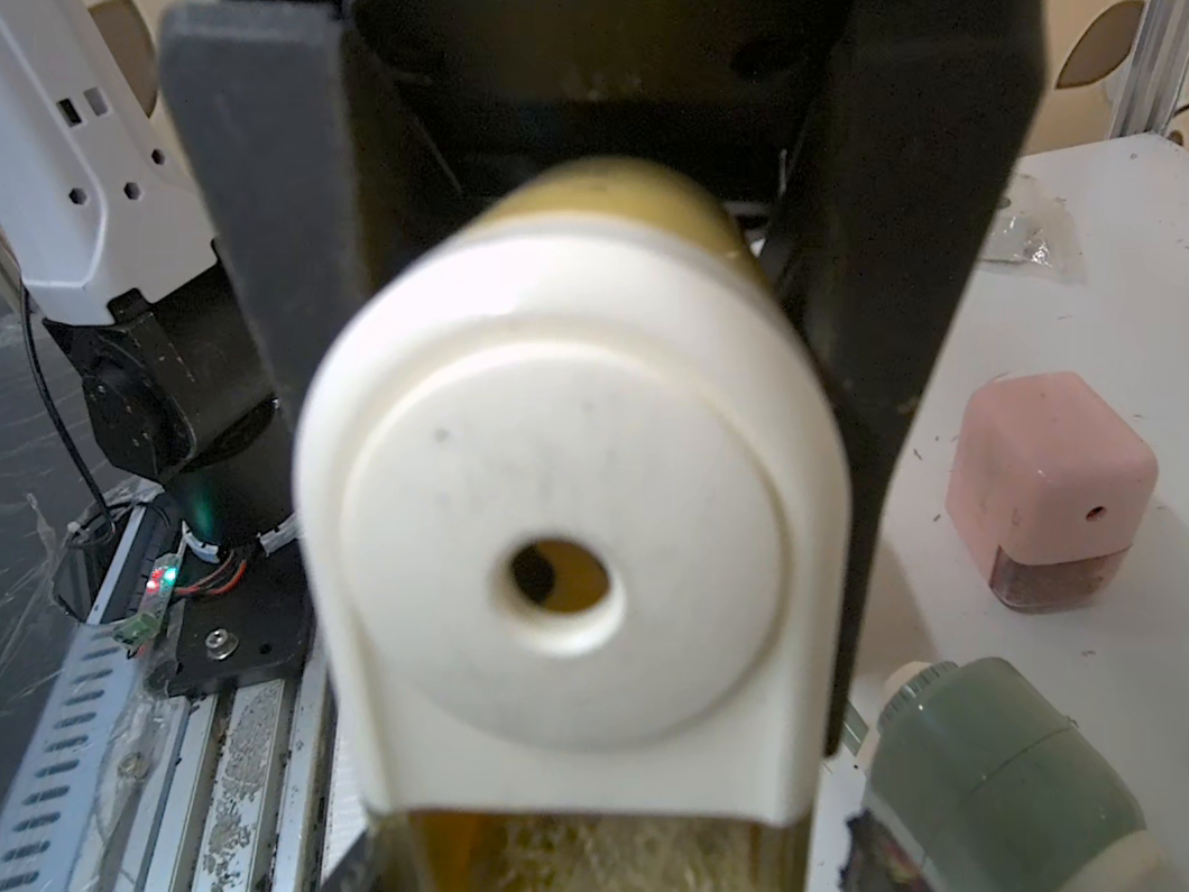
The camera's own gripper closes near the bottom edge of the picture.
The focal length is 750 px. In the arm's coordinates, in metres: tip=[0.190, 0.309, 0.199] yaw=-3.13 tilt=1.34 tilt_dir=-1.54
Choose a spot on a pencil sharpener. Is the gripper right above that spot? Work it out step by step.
Pencil sharpener: at (569, 530)
Going straight down, the gripper lands at: (631, 875)
Offset right in the image ≈ 0.000 m
Offset up in the image ≈ -0.002 m
Image right, in the arm's axes = (cos(yaw), sin(yaw)) = (cos(-3.13), sin(-3.13)) = (-1.000, -0.012)
Image up, in the arm's axes = (-sin(yaw), cos(yaw)) = (0.012, -1.000)
Move = offset right × image right + offset up × image up = 0.000 × (-1.000, -0.012) + (-0.002) × (0.012, -1.000) = (0.000, 0.002) m
Target = tip + move = (0.190, 0.309) + (0.000, 0.002) = (0.190, 0.311) m
Distance to move = √(0.000² + 0.002²) = 0.002 m
Lined up (within 0.02 m)? 0.002 < 0.02, so yes
